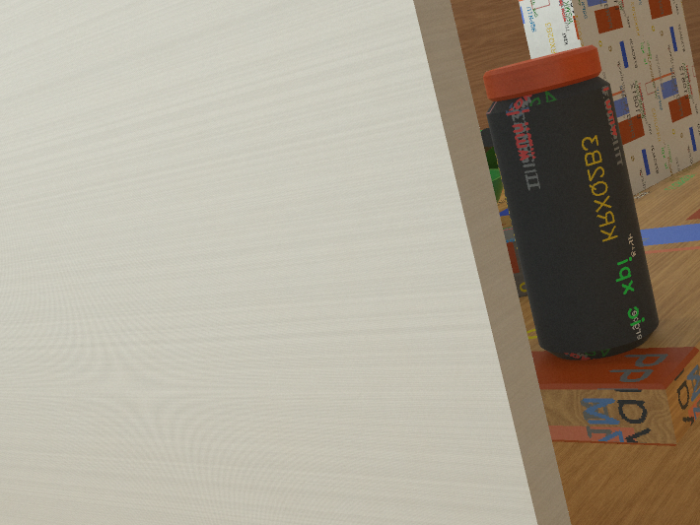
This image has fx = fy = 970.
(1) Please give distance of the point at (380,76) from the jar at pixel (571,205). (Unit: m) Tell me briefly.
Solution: The distance is about 0.19m.
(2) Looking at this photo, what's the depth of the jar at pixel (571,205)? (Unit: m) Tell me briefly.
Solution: Close to 0.46m.
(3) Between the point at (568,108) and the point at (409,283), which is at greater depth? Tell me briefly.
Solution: The point at (568,108) is more distant.
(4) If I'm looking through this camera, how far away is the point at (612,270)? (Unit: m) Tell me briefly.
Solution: 0.46m, roughly.
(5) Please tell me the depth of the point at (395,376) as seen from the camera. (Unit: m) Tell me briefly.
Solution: Looks like 0.33m.
